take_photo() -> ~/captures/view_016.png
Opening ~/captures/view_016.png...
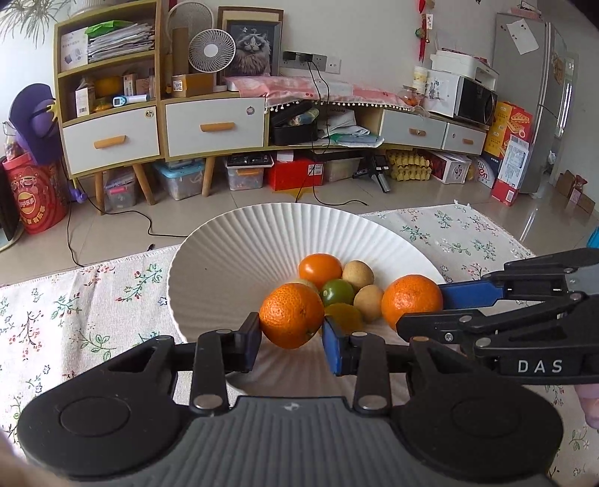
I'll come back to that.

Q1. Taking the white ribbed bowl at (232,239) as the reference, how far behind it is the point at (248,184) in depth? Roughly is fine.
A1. 88 cm

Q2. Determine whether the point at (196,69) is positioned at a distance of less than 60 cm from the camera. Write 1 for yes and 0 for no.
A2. 0

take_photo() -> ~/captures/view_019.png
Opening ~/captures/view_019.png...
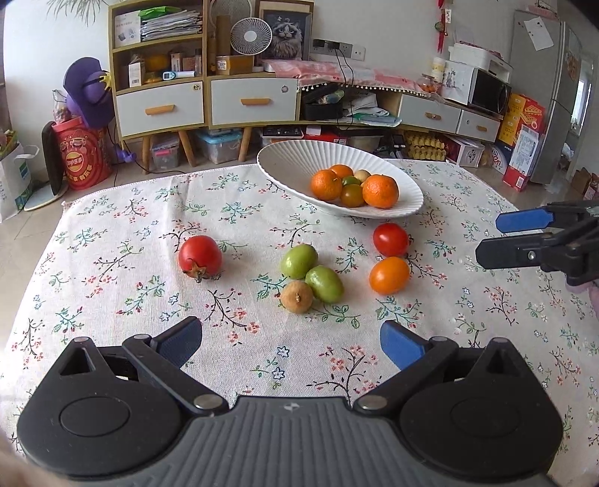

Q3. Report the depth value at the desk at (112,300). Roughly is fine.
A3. 21 cm

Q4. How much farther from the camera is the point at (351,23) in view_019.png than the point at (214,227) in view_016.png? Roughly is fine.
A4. 82 cm

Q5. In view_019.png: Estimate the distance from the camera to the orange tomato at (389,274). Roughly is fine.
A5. 22 cm

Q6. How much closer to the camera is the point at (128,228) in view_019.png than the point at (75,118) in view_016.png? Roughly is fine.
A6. 38 cm

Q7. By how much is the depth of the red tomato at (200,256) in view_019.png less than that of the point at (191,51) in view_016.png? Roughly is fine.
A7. 55 cm

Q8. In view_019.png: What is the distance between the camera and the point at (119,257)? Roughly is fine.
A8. 25 cm

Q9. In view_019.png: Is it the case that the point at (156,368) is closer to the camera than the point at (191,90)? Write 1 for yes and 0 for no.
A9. 1

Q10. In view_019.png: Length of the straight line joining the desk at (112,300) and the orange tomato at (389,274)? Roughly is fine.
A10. 24 cm

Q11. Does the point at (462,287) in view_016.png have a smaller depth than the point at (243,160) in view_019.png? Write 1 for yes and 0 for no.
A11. 1

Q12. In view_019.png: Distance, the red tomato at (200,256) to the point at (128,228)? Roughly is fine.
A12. 14 cm

